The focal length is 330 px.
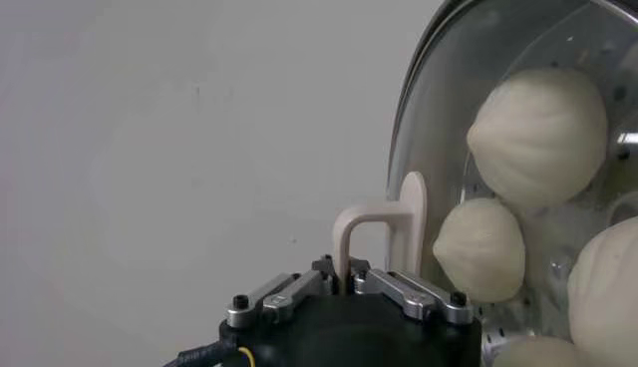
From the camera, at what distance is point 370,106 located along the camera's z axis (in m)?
0.480

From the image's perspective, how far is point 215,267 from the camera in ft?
1.671

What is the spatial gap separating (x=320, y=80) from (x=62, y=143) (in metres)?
0.401

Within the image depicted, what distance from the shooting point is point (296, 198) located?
0.496 meters

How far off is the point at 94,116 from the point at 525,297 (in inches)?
22.72

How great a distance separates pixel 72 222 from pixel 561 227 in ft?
2.032

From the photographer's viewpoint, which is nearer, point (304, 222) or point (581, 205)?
point (581, 205)

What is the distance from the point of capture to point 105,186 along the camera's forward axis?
1.633 feet

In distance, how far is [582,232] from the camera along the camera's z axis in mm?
182

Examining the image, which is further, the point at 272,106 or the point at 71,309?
the point at 71,309

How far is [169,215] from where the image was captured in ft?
1.645

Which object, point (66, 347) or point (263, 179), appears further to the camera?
point (66, 347)

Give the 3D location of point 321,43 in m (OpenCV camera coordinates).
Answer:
(-0.001, -0.204, 0.467)

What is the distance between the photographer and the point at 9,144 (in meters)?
0.493

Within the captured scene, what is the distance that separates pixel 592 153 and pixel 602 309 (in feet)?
0.276

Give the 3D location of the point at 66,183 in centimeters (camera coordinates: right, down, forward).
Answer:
(-39.4, -0.6, 49.8)

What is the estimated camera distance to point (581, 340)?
0.120 meters
